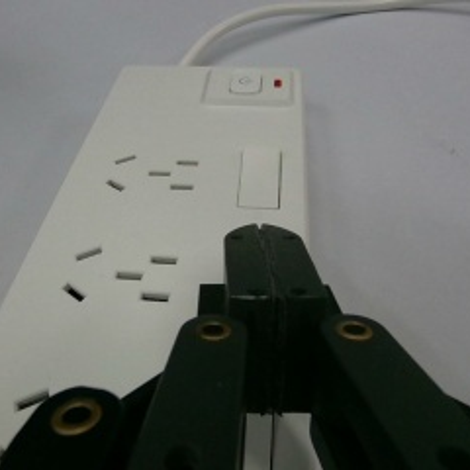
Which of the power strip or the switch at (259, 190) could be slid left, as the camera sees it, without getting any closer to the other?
The power strip
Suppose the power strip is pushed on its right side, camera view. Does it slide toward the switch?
No
